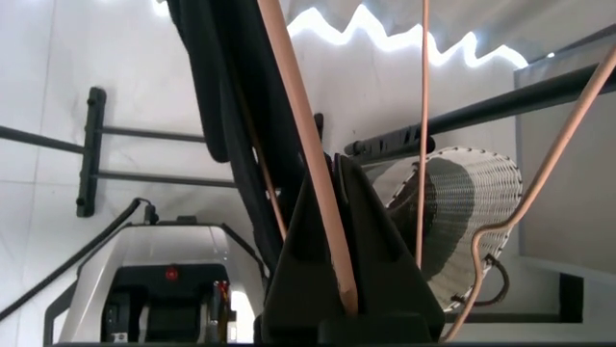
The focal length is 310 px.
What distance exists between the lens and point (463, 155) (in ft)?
2.456

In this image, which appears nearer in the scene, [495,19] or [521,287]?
[495,19]

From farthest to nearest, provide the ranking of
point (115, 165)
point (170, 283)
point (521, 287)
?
point (521, 287) > point (115, 165) > point (170, 283)

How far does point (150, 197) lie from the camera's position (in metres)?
0.995

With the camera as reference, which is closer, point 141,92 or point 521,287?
point 141,92

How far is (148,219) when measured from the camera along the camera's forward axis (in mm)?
855

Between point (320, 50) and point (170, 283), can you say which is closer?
point (170, 283)

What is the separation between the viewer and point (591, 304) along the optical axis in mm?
1158

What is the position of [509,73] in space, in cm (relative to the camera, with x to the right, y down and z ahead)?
(84.4, -41.0, 127.7)

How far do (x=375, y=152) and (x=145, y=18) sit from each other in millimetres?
924

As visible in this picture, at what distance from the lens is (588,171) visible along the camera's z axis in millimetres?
1036

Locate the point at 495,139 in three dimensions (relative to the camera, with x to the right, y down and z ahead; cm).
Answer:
(77.3, -13.7, 126.2)

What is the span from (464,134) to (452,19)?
43.6cm

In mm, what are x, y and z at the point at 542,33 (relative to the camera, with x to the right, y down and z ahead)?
(801, -471, 1041)

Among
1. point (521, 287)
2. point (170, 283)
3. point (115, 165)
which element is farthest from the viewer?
point (521, 287)

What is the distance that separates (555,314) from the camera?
126.7 centimetres

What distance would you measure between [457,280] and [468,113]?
57.6 cm

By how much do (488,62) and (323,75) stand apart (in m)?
0.696

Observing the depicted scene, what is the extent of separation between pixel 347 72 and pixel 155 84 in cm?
65.4

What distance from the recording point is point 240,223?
3.476ft

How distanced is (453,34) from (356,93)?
0.408 metres

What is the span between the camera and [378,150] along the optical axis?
0.499 m

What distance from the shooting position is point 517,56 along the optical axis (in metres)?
1.229
